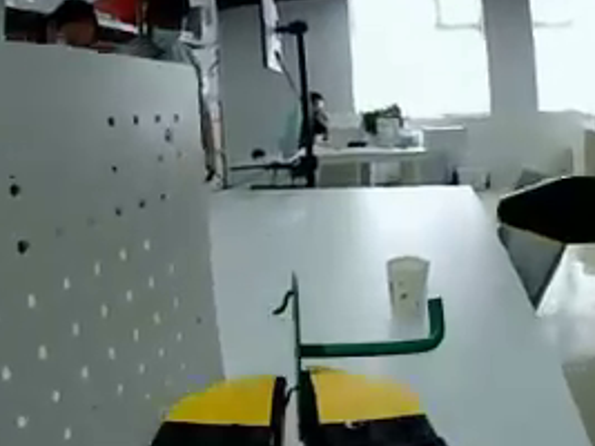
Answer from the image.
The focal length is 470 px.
What's the distance to the paper cup at pixel (406, 286) from the camera position? (in centimetres) Roughly is fine.
Answer:
73 cm
What's the distance to the point at (128, 219) from the camera position? (in centimetres) Roughly is fine.
Answer:
27 cm
What's the distance to the long white table at pixel (455, 389) from the camera position? (in centimetres) Roughly is fine.
Answer:
53 cm
What's the distance to the point at (161, 159) from the camera position? (in centimetres) Roughly is fine.
Answer:
30 cm
What's the distance to the point at (217, 291) from the camera position? (in centimetres) Roughly is fine.
Answer:
90 cm
What's the distance to the point at (335, 230) from the camera position? (in centimetres) Roughly is fine.
Answer:
130 cm
How long would a straight line from the long white table at pixel (455, 389) to the point at (128, 219) be? (in centimetres) Roughly is fine.
Answer:
44 cm
Depth difference? the point at (531, 56) vs. the point at (471, 320). (in centimetres) Roughly is fine.
Answer:
422 cm
